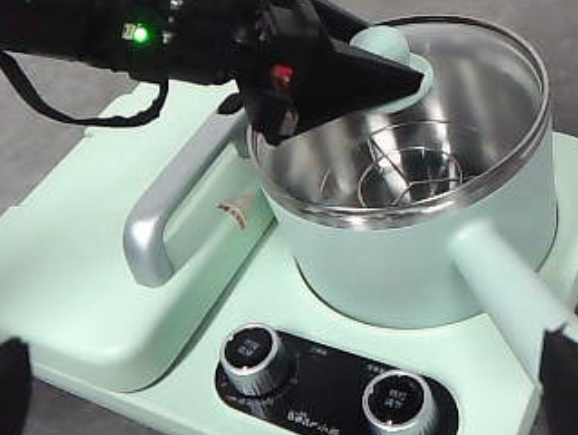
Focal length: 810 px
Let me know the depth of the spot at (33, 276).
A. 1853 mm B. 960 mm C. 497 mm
C

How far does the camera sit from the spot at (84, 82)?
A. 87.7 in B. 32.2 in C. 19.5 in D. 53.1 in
B

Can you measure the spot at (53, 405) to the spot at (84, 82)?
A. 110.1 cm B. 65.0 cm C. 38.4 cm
C

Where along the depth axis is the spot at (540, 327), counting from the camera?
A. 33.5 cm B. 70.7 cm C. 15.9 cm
A

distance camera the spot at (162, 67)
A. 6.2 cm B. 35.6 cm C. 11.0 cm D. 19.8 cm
B

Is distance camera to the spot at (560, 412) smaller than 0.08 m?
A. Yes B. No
B

